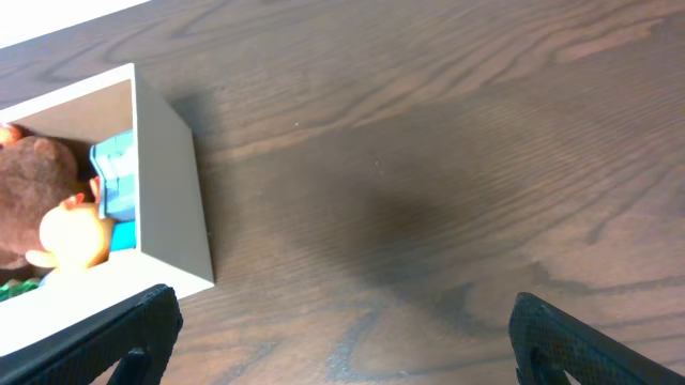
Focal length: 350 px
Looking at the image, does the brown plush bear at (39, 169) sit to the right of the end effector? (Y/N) N
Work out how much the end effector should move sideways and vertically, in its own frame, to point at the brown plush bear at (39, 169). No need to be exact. Move the gripper 0.26 m to the left and 0.03 m down.
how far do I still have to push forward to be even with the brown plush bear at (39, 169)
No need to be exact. It's 0.20 m.
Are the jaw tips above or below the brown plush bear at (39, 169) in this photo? In the photo, the jaw tips are below the brown plush bear at (39, 169).
